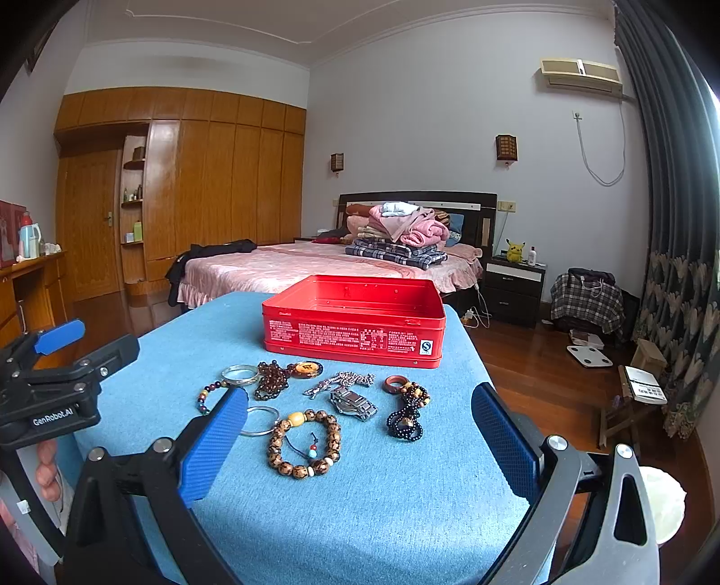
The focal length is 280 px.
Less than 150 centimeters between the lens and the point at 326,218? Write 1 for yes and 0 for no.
0
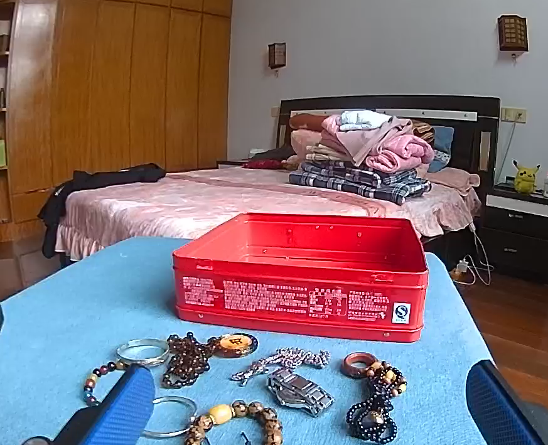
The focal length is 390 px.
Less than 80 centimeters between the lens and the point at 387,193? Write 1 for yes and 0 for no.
0
